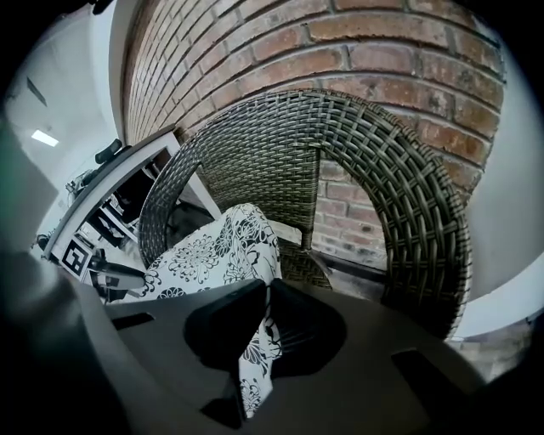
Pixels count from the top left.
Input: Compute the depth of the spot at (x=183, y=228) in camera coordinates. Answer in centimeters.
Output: Roughly 119.6 centimeters.
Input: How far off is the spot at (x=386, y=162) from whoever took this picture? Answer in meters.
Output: That's 0.090 meters.
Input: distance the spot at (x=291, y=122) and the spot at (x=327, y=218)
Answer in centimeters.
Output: It comes to 31.9 centimeters.
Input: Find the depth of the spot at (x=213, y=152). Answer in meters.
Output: Around 0.269 meters.
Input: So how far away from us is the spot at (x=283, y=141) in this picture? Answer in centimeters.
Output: 19.8 centimeters or so.
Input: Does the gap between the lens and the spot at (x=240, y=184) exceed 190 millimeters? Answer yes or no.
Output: yes
